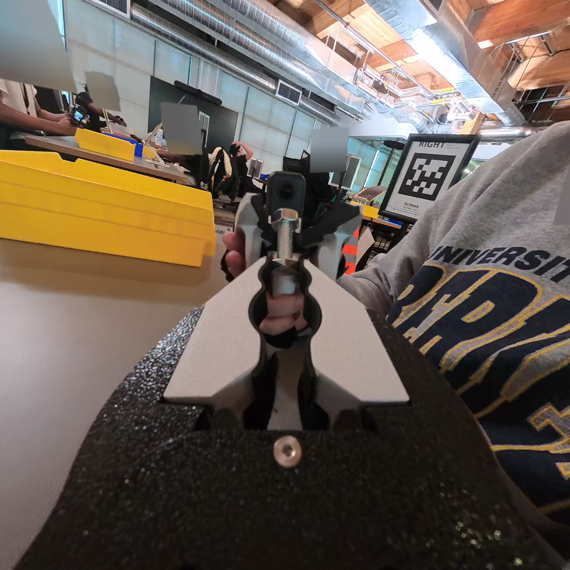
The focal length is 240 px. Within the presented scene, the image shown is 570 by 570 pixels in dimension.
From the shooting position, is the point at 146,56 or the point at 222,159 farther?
the point at 146,56

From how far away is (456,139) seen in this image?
79.6 centimetres

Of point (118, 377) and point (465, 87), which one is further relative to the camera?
point (465, 87)

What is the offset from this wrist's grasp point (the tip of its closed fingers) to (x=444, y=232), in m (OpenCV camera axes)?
(0.203, -0.051, 0.152)

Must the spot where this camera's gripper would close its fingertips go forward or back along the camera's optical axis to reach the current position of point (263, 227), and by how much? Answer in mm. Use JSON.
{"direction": "forward", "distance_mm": 28}

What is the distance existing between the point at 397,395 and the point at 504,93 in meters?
5.28

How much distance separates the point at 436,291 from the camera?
0.910ft

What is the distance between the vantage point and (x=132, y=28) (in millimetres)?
4650

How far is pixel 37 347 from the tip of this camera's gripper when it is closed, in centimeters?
21.3

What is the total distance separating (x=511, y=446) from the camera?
0.592 feet

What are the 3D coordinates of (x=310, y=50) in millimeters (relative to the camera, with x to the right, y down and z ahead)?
(430, -3871, 3955)

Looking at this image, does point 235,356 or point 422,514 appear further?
point 235,356

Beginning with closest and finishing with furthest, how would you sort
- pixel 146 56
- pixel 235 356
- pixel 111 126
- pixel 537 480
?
pixel 235 356
pixel 537 480
pixel 111 126
pixel 146 56

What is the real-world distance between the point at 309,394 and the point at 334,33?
561.1cm

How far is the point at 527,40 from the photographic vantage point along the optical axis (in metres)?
3.04

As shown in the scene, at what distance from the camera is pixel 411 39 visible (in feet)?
8.68

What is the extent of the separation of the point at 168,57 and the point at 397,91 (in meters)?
4.72

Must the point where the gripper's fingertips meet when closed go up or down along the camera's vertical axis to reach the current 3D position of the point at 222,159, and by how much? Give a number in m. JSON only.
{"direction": "up", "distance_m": 1.652}

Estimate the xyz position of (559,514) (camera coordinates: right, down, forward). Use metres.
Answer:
(0.178, 0.149, 0.155)

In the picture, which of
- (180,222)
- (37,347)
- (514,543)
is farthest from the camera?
(180,222)

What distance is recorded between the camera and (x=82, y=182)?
1.004 feet

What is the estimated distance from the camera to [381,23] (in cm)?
337.7

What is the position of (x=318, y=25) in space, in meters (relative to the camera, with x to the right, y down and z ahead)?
(0.530, -4.162, 3.830)

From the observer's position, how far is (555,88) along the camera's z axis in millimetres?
3435

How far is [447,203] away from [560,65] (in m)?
5.10

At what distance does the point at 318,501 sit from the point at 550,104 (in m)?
5.96

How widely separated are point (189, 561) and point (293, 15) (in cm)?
590.4
